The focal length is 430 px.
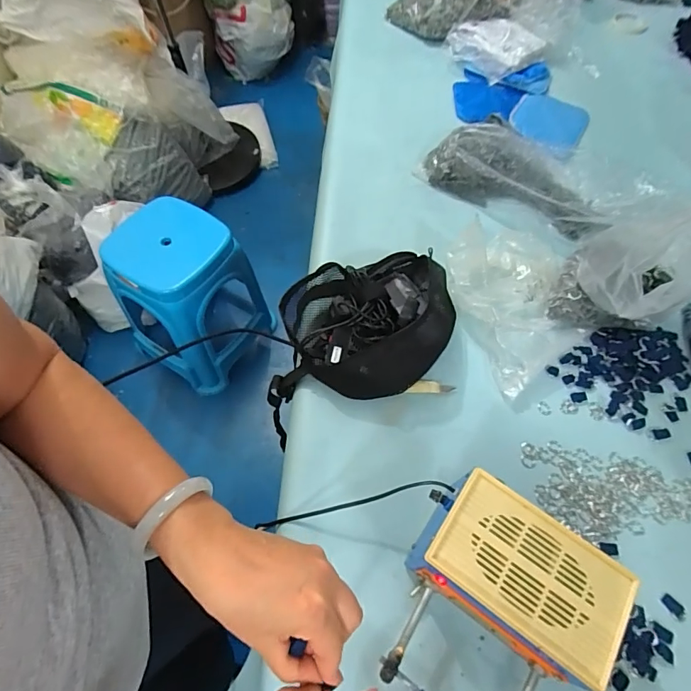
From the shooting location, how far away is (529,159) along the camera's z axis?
30.26 inches

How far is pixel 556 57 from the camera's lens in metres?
1.00

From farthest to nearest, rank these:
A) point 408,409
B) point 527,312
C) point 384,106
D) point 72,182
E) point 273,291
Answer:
point 273,291, point 72,182, point 384,106, point 527,312, point 408,409

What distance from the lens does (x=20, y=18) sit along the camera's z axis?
1240 mm

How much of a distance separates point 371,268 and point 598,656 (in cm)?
51.3

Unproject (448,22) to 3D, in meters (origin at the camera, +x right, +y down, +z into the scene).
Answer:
(0.238, -0.752, 1.004)

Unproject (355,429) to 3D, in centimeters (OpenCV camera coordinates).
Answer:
(1.3, 11.6, 59.6)

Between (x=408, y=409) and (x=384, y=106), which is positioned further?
(x=384, y=106)

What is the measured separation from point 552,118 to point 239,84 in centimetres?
166.5

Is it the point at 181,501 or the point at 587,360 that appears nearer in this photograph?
the point at 181,501

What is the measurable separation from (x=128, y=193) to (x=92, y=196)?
113 millimetres

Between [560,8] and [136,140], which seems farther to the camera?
[136,140]

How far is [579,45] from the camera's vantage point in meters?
1.02

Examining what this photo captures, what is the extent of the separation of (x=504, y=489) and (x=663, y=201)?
660 millimetres

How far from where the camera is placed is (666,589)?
0.51m

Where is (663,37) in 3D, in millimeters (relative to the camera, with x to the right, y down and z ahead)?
(764, -739, 1037)

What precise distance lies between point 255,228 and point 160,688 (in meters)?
1.52

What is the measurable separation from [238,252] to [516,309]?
760mm

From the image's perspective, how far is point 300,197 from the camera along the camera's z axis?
1758mm

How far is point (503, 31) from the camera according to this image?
3.193 ft

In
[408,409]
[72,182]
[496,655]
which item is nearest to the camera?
[496,655]

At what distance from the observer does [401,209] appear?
0.83 meters

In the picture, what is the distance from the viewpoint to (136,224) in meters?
1.07
